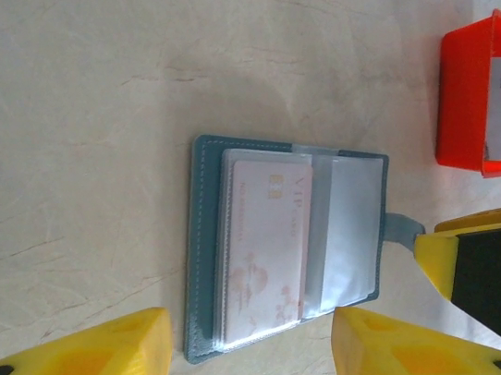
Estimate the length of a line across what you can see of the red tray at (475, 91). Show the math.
True size ~ 11.8 cm
Edge pixels: (477, 170), (484, 18)
Apparent size = sqrt((484 - 477)**2 + (170 - 18)**2) = 152 px
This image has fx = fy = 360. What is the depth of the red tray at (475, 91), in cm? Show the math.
Depth = focal length * true size / apparent size = 360 * 11.8 / 152 = 27.9 cm
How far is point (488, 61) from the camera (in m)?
0.276
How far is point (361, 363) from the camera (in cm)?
7.1
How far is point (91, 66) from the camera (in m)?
0.129
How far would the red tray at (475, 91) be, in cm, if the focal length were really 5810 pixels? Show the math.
Depth = focal length * true size / apparent size = 5810 * 11.8 / 152 = 451.0 cm
